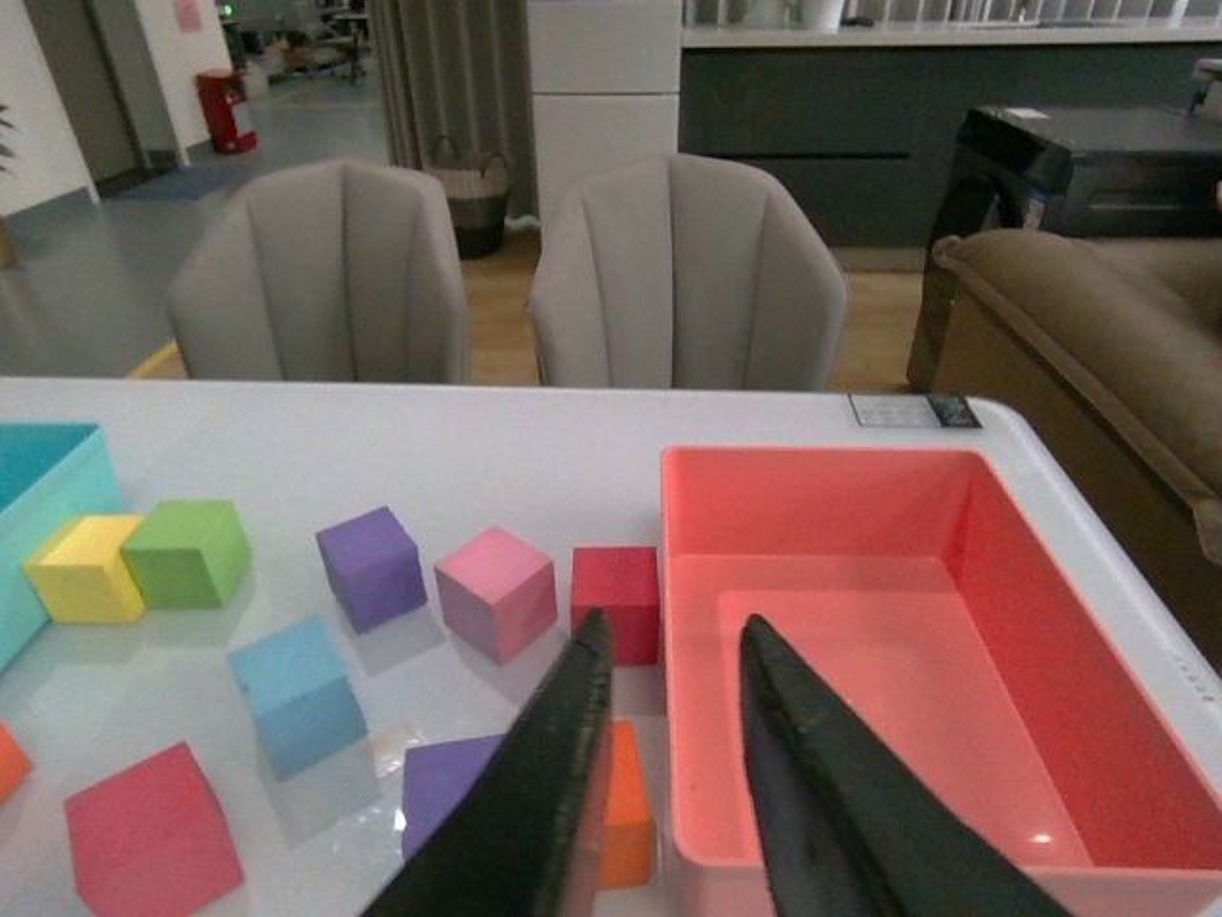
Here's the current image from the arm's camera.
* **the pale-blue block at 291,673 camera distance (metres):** 0.46
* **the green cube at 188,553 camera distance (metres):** 0.56
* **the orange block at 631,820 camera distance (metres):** 0.38
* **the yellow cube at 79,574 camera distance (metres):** 0.55
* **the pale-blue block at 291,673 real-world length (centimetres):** 8
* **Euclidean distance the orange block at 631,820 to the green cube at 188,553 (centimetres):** 39
